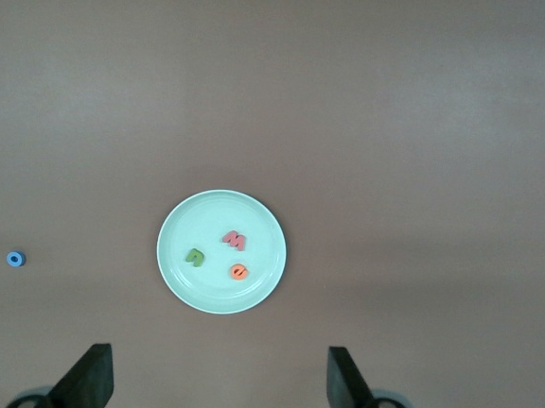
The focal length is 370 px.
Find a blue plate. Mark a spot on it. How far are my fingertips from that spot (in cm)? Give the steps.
Where the fingertips would meet: pixel (223, 354), depth ≈ 16.4 cm
Blue plate: pixel (195, 229), depth ≈ 57.7 cm
Ahead = object depth - fingertip depth = 57.7 - 16.4 = 41.3 cm
Right of the fingertips ≈ -7.1 cm
Down from the fingertips ≈ -4.8 cm
Distance = √(ahead² + right² + down²) = √(41.3² + (-7.1)² + (-4.8)²) = 42.2 cm
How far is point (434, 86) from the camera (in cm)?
53.5
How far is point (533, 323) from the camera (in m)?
0.595
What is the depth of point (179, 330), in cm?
61.3
